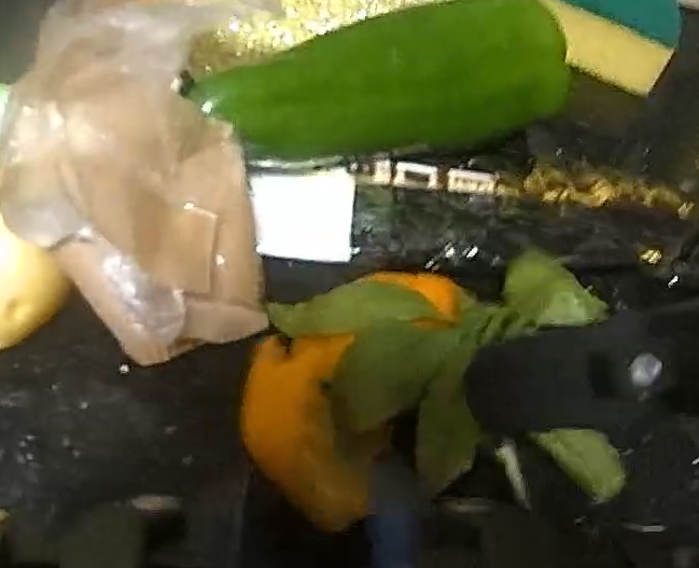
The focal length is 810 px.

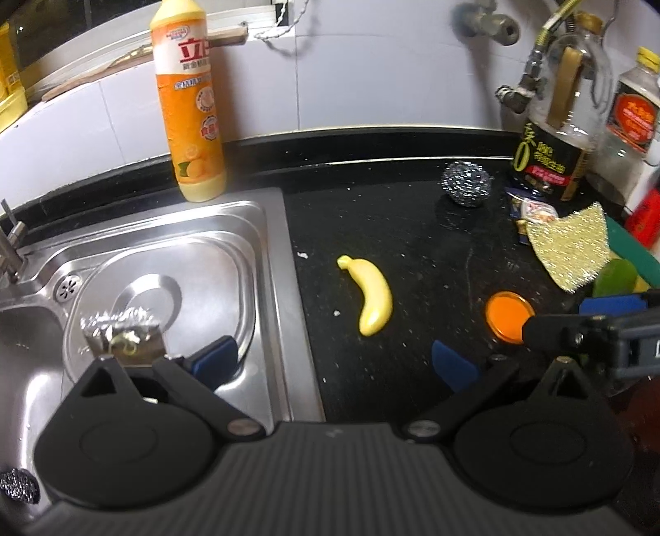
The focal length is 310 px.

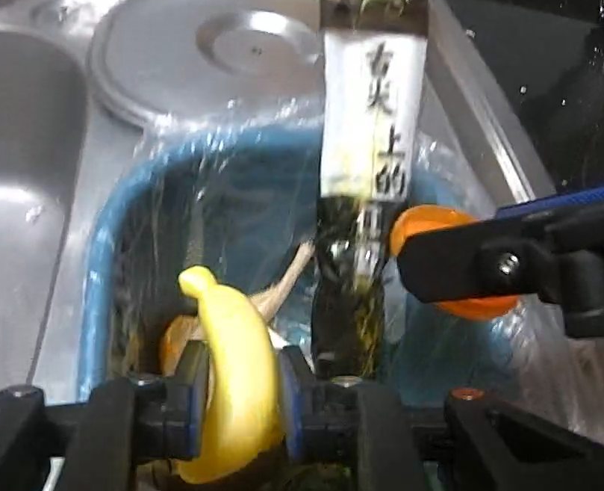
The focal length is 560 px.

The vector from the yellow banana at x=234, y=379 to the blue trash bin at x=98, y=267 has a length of 94 millimeters.
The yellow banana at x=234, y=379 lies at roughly 142 millimeters from the camera.
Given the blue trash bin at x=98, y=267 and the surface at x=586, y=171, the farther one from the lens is the surface at x=586, y=171.
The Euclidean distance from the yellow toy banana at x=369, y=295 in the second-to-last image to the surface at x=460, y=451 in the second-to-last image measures 166 millimeters.
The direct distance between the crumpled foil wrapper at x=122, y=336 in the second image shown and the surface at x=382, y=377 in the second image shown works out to 160 millimeters.
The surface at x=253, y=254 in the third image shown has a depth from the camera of 307 millimeters.
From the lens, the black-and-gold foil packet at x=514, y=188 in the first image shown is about 239 millimeters away.
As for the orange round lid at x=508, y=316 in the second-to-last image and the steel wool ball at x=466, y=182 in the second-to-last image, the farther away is the steel wool ball.
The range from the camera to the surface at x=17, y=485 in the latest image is 73 millimeters.
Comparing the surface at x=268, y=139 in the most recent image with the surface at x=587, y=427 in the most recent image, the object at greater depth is the surface at x=268, y=139 in the most recent image.
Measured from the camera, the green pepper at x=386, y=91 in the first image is 213 millimeters away.
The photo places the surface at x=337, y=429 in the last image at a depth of 97 millimeters.
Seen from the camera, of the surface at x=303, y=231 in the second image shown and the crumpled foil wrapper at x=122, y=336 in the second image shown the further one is the surface at x=303, y=231 in the second image shown.
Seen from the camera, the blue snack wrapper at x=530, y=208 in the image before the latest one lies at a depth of 293 millimeters.
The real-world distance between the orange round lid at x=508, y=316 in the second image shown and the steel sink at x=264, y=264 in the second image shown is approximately 210 millimeters.
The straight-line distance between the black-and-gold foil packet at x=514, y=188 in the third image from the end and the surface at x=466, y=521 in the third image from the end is 156 millimeters.
